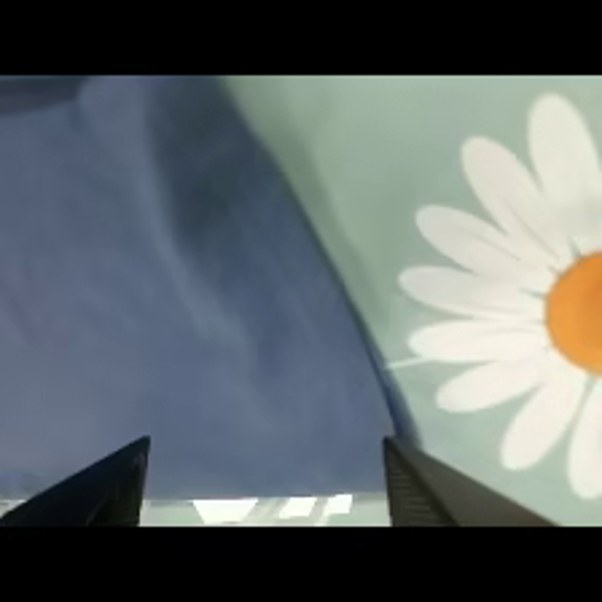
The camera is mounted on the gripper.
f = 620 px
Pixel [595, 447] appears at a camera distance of 19.3cm.
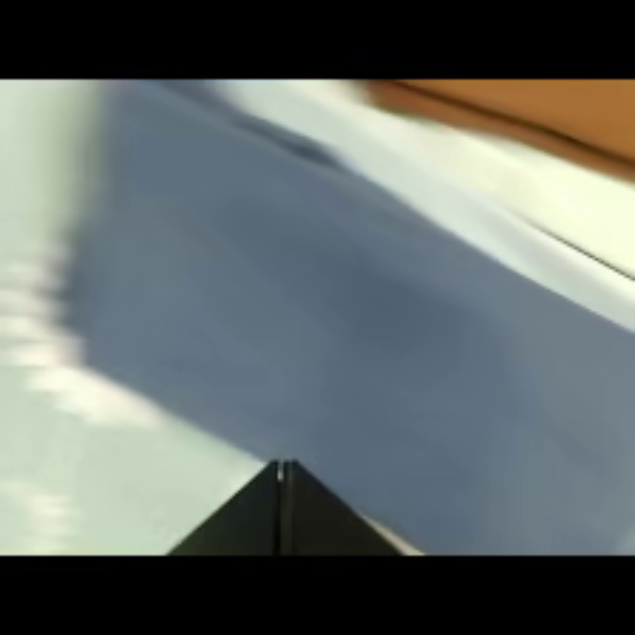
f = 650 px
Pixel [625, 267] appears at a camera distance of 39.0cm.
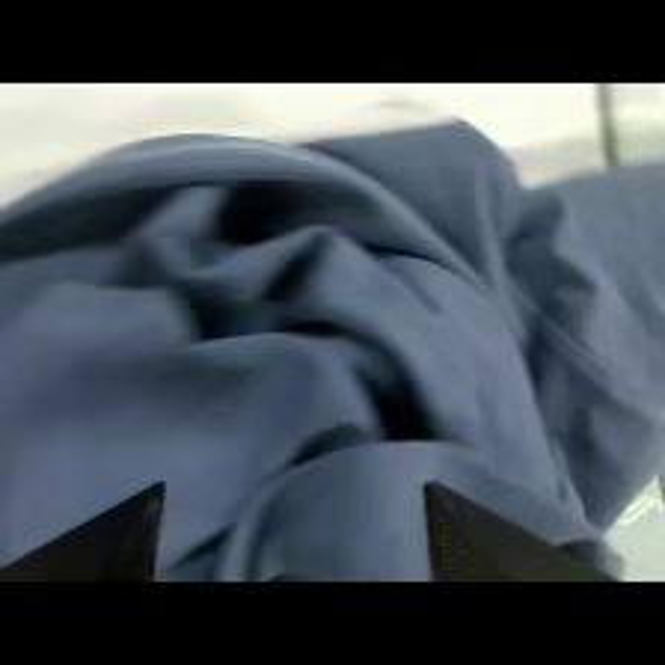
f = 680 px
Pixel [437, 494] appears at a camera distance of 18.5cm.
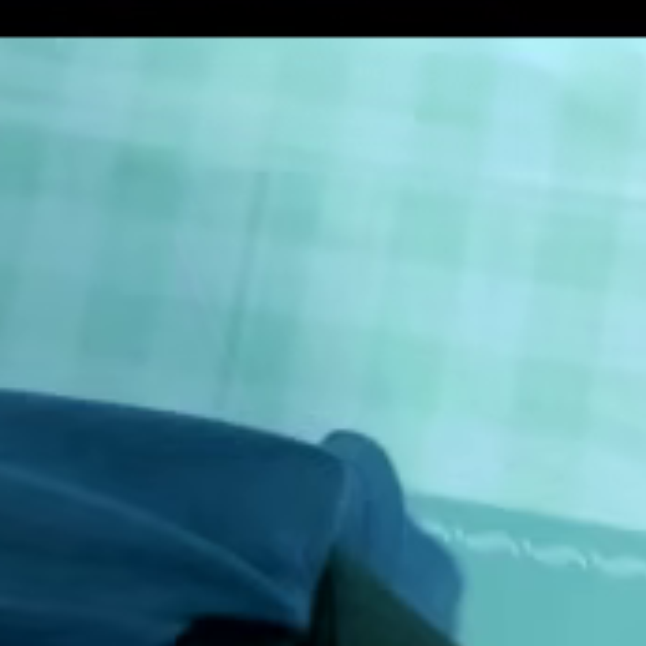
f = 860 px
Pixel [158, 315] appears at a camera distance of 47.2cm.
